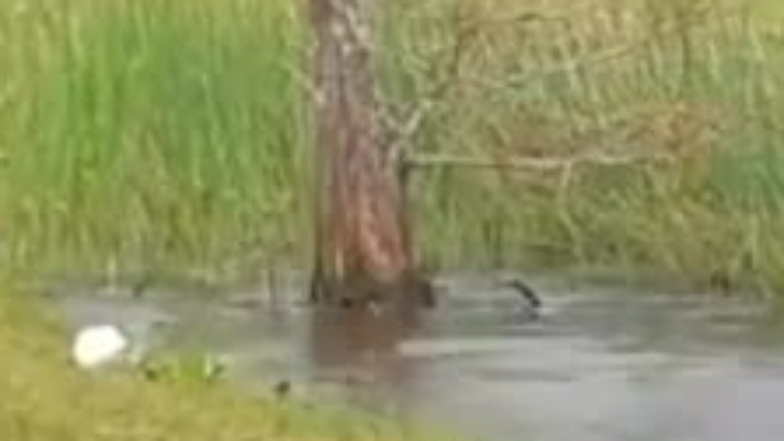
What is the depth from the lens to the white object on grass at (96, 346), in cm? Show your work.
Opposite edges: (71, 346), (129, 346)
Real size parallel to the image plane ≈ 15.7 cm
Size in the image = 129 − 71 = 58 px
Focal length ≈ 5030 px
Distance = focal length × real size ÷ size in the image = 5030 × 15.7 ÷ 58 = 1361.6 cm
